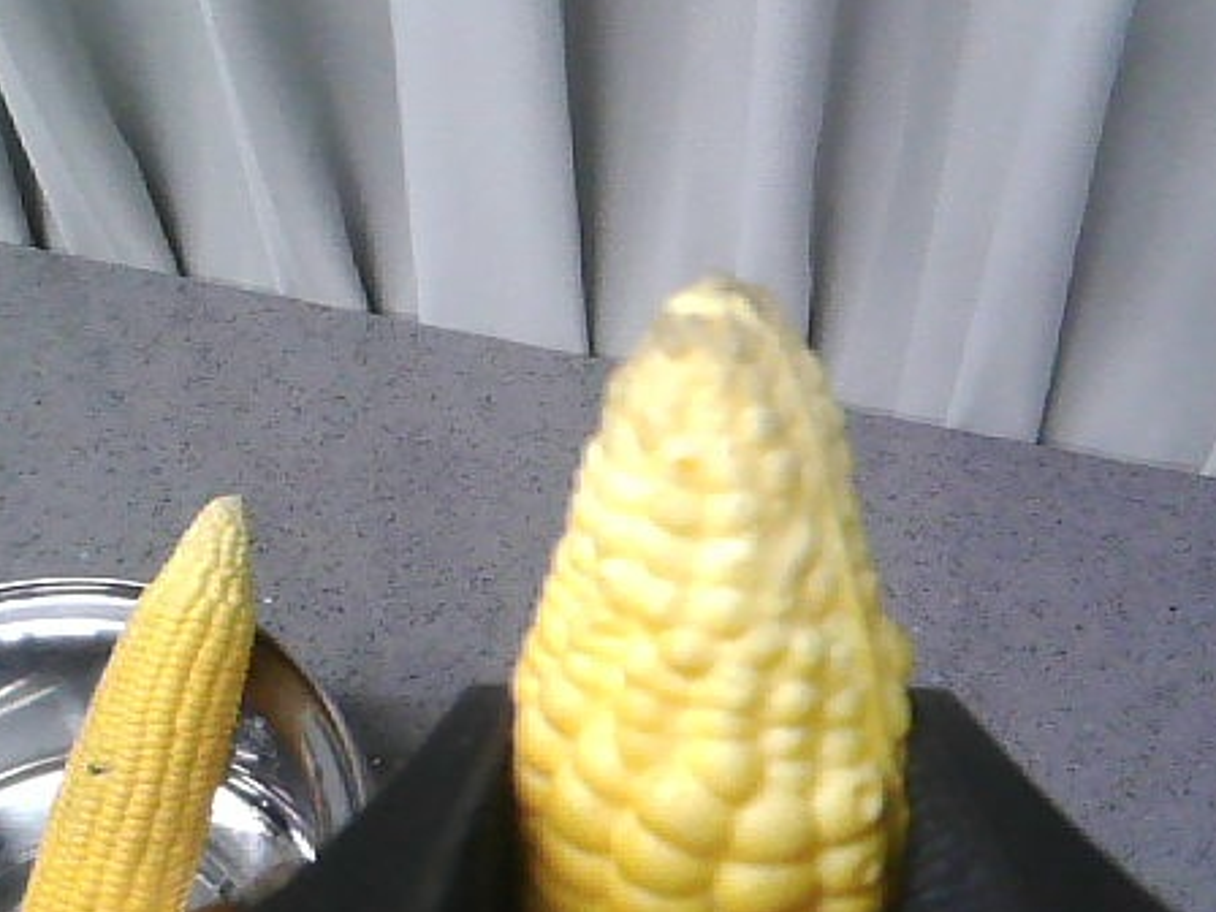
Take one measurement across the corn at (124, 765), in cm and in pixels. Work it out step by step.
Real size: about 4.6 cm
Edge pixels: (72, 749), (212, 792)
Size in pixels = sqrt((212 - 72)^2 + (792 - 749)^2) = 146 px
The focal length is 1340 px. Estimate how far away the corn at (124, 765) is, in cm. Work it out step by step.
Distance from the camera = focal length * real size / size in pixels = 1340 * 4.6 / 146 = 42.2 cm
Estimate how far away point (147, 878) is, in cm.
43.6
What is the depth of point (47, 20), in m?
0.674
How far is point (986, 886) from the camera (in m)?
0.088
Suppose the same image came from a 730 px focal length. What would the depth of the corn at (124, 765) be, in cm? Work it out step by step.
Distance from the camera = focal length * real size / size in pixels = 730 * 4.6 / 146 = 23.0 cm
